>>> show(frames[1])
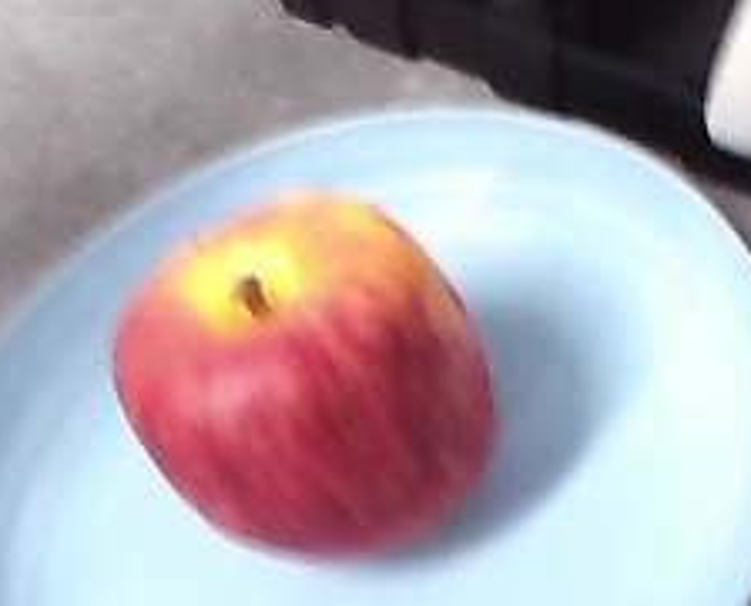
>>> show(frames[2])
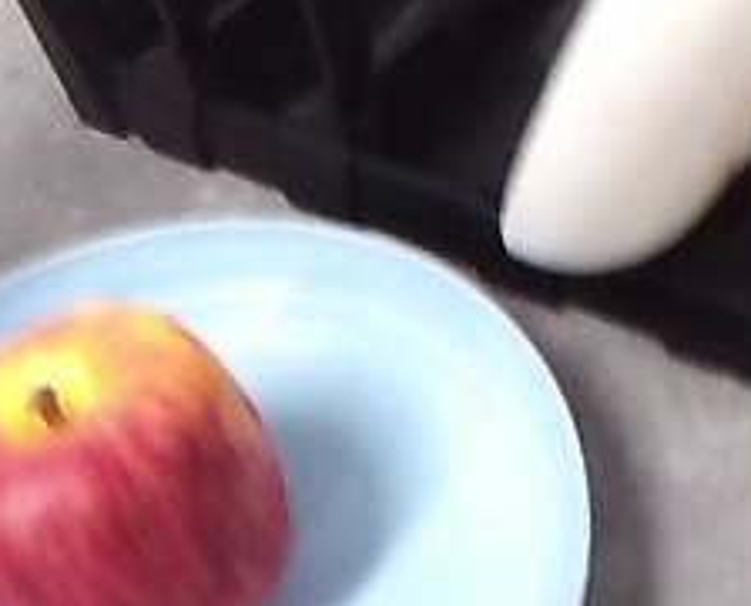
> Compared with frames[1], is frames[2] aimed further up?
yes
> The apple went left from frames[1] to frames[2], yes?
yes
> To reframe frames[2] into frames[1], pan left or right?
left
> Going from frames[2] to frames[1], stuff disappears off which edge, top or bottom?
top
